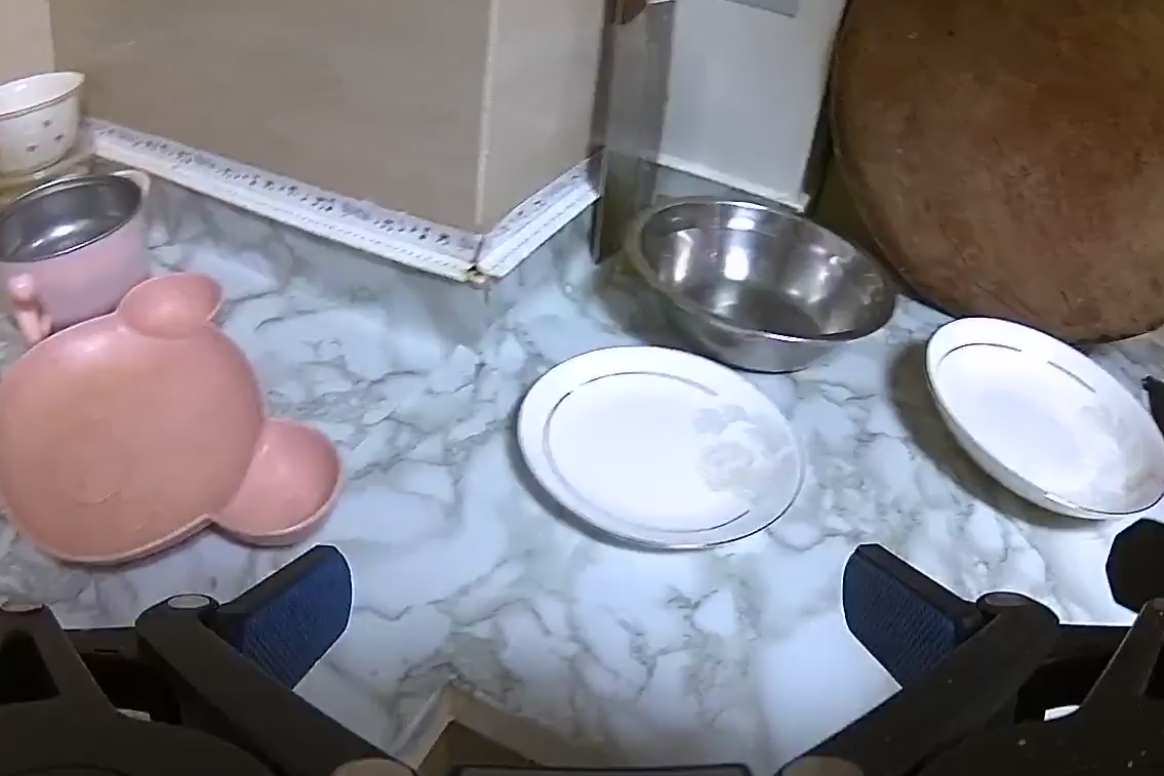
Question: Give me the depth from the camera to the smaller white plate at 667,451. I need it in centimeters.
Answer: Roughly 42.0cm.

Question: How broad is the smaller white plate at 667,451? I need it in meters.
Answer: Something like 0.156m.

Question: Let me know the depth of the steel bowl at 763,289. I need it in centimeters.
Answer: I'd estimate 57.2cm.

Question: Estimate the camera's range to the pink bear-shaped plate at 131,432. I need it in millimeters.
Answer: The pink bear-shaped plate at 131,432 sits about 366mm away.

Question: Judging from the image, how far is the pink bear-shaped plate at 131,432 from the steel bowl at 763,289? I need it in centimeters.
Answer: I'd say 44.4cm.

